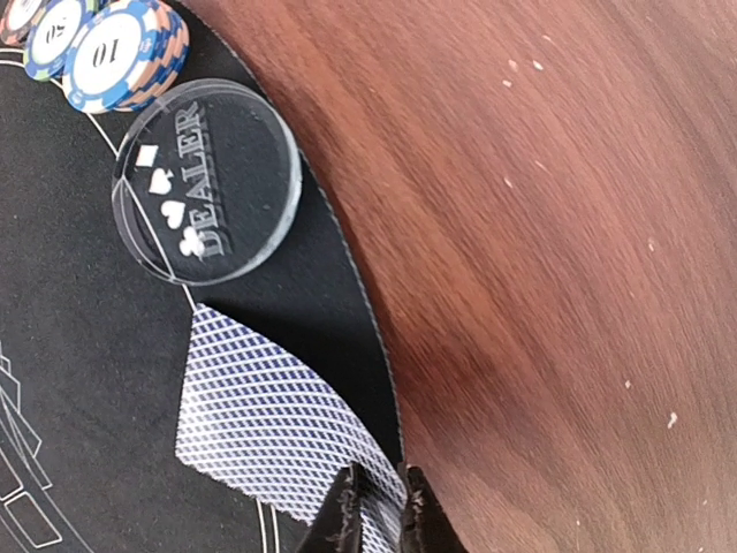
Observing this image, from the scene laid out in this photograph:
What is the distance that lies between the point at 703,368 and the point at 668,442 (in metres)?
0.032

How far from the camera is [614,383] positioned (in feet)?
0.368

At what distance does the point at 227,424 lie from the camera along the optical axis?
0.112 m

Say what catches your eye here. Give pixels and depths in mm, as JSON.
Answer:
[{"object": "dealer button", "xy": [207, 180], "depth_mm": 101}, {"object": "top card", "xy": [270, 432], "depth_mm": 110}]

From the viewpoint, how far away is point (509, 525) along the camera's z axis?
0.119 meters

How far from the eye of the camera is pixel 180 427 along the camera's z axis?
0.116 meters

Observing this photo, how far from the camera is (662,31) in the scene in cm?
9.9

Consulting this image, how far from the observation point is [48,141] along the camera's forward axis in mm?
109

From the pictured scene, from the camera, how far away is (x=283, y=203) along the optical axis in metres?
0.101

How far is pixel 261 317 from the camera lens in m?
0.111

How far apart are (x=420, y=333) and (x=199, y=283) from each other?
0.218 feet

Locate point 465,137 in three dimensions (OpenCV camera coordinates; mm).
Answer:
(27, -40, 107)

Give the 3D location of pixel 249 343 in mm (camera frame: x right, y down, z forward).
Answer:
(-37, 20, 110)

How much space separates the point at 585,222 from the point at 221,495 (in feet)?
0.507

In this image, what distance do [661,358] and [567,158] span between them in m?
0.078
